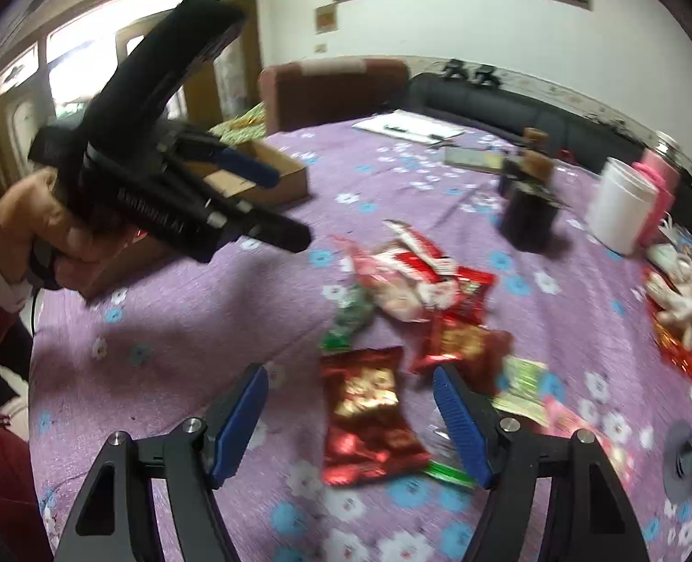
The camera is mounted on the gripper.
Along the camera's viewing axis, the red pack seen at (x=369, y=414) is 127 mm out.
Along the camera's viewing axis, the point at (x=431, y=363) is 146 mm out.
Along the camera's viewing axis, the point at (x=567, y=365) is 151 mm out.
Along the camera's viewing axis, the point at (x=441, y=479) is 114 mm out.
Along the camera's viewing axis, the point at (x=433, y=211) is 286 mm out.
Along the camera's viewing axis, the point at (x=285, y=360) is 173 mm out.
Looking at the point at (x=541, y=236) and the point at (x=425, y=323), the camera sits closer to the point at (x=425, y=323).
